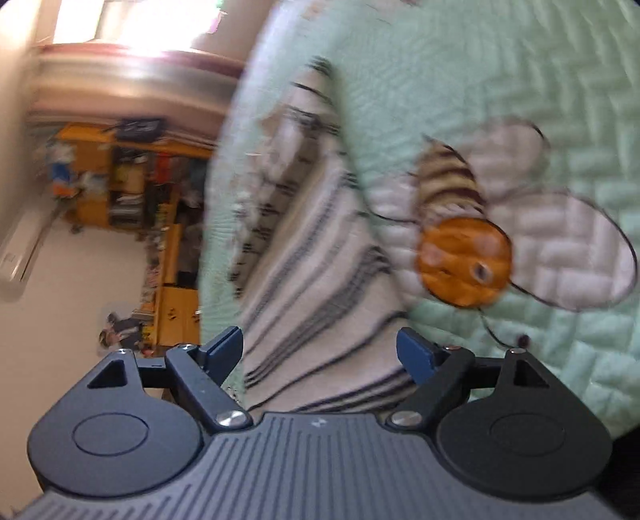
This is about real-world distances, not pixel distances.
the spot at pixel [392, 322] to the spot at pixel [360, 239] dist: 6.9 cm
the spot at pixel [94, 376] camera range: 6.2 cm
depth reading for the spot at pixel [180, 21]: 162.0 cm
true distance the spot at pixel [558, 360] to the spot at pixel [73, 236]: 320.2 cm
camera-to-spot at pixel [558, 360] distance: 9.8 cm
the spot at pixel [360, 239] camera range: 21.7 cm
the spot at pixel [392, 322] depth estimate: 17.6 cm
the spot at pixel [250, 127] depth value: 75.5 cm
